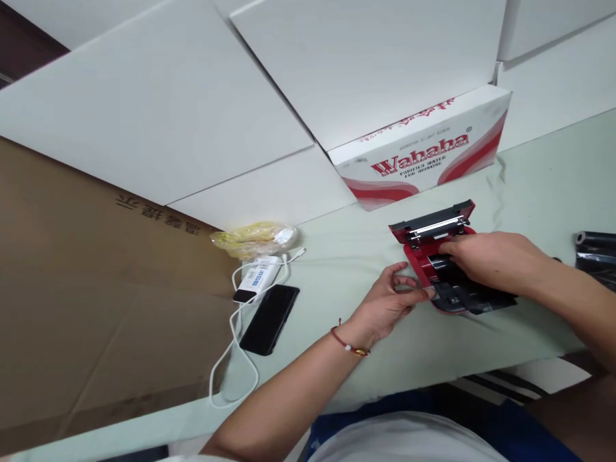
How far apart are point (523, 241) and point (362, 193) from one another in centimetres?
33.4

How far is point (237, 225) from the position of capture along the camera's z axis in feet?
2.006

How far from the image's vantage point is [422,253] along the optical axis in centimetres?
33.5

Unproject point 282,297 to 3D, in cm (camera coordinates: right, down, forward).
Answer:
(-5.1, 19.4, 50.4)

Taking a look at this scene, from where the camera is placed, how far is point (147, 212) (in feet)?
1.677

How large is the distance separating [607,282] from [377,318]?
33.9 centimetres

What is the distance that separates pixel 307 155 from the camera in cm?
44.4

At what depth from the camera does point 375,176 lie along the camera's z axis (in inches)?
16.68

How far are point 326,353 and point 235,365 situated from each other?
0.310 m

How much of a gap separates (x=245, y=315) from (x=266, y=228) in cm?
26.5

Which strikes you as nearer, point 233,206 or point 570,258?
point 570,258

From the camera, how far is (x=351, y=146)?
407mm

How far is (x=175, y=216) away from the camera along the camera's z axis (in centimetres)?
56.3

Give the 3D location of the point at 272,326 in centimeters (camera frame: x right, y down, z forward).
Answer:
(-6.9, 25.9, 47.2)

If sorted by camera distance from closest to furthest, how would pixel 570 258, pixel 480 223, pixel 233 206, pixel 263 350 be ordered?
pixel 570 258 < pixel 480 223 < pixel 263 350 < pixel 233 206

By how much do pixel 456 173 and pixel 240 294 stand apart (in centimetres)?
61.5

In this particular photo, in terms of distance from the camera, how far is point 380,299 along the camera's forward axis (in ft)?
0.862

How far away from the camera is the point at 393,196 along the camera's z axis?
487 mm

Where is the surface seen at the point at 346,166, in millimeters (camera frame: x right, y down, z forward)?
(71, -157, 399)

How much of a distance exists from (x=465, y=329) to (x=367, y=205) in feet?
1.266

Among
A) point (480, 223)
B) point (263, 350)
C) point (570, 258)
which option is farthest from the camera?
point (263, 350)

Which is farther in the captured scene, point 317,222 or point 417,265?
point 317,222
